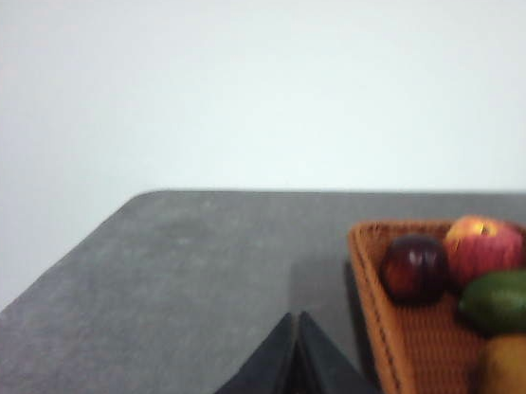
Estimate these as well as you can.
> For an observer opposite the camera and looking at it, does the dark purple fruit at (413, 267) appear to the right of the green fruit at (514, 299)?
Yes.
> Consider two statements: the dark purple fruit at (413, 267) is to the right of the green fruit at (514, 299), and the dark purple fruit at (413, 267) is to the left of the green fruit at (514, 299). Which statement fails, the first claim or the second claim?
The first claim.
